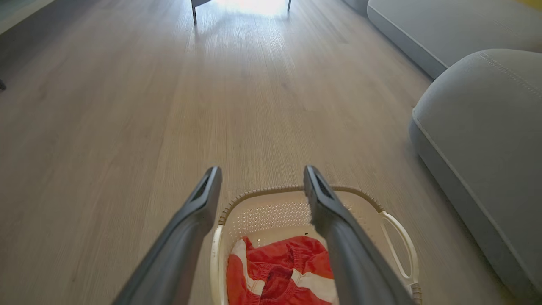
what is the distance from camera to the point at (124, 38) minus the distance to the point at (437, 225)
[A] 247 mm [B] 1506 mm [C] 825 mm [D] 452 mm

[D] 452 mm

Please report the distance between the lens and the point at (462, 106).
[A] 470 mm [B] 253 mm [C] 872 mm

[A] 470 mm

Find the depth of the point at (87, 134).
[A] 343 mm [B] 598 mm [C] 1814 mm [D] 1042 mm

[B] 598 mm

